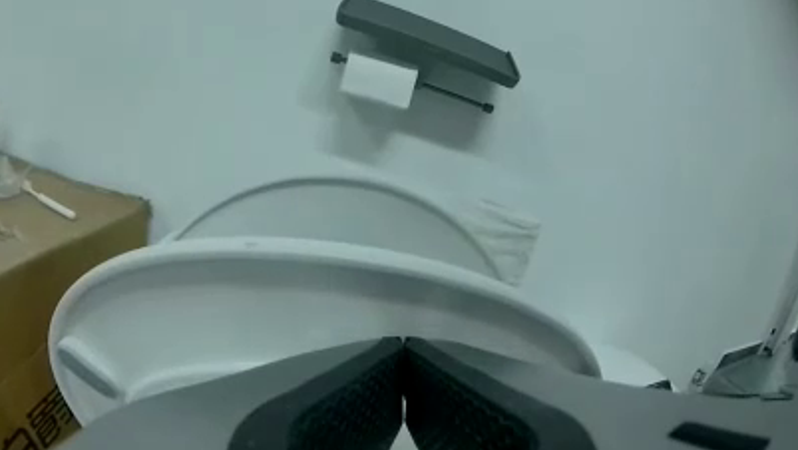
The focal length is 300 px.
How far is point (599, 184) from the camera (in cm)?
58.5
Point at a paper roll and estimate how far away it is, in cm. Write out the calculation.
Location: (377, 78)
Endpoints: (342, 72), (412, 90)
Size in the image = sqrt((412 - 342)**2 + (90 - 72)**2) = 72 px
Real size ~ 10.2 cm
Distance from the camera = focal length * real size / size in the image = 300 * 10.2 / 72 = 42.5 cm
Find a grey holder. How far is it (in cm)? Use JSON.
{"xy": [426, 46], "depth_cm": 39.5}
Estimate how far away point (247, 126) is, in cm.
45.8
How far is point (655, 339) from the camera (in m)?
0.746
